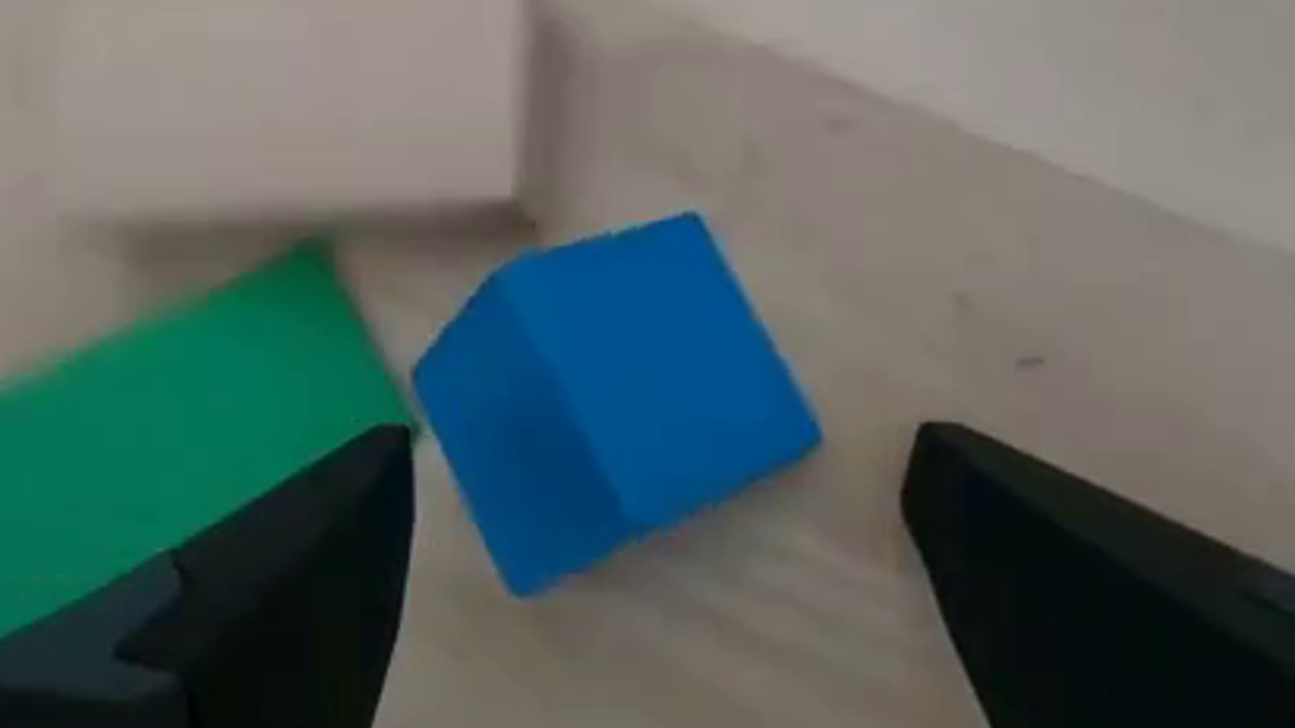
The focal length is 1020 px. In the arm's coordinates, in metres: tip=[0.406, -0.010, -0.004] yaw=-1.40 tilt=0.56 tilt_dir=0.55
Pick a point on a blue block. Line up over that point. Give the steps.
Blue block: at (612, 404)
Going straight down, the gripper lands at: (664, 461)
Error right in the image ≈ -0.004 m
Error up in the image ≈ 0.006 m
Image right, in the arm's axes = (cos(yaw), sin(yaw)) = (cos(-1.40), sin(-1.40)) = (0.170, -0.985)
Image up, in the arm's axes = (-sin(yaw), cos(yaw)) = (0.985, 0.170)
Move = error right * image right + error up * image up = -0.004 * (0.170, -0.985) + 0.006 * (0.985, 0.170) = (0.005, 0.005) m
Goal = tip + move = (0.406, -0.010) + (0.005, 0.005) = (0.411, -0.005) m
Distance to move = sqrt(0.005^2 + 0.005^2) = 0.007 m
Already lined up (within 0.02 m)? 0.007 < 0.02, so yes
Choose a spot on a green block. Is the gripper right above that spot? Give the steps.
Green block: at (17, 499)
Going straight down, the gripper lands at: (664, 461)
Error right in the image ≈ -0.069 m
Error up in the image ≈ -0.004 m
Image right, in the arm's axes = (cos(yaw), sin(yaw)) = (cos(-1.40), sin(-1.40)) = (0.170, -0.985)
Image up, in the arm's axes = (-sin(yaw), cos(yaw)) = (0.985, 0.170)
Move = error right * image right + error up * image up = -0.069 * (0.170, -0.985) + (-0.004) * (0.985, 0.170) = (-0.016, 0.067) m
Goal = tip + move = (0.406, -0.010) + (-0.016, 0.067) = (0.390, 0.057) m
Distance to move = sqrt((-0.016)^2 + 0.067^2) = 0.069 m
Lined up (within 0.02 m)? 0.069 >= 0.02, so no
